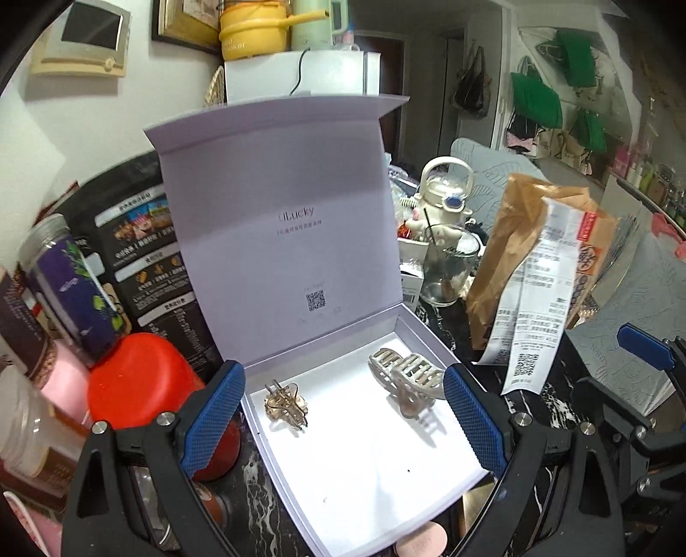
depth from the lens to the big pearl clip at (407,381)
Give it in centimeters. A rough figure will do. 25 centimeters.
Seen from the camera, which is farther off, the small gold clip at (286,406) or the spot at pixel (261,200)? The small gold clip at (286,406).
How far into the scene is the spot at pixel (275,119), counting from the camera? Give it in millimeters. 189 millimeters.
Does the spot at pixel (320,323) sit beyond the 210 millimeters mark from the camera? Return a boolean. True
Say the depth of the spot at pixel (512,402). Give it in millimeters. 274 millimeters.
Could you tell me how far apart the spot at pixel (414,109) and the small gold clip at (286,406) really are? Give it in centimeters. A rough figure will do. 367 centimeters.
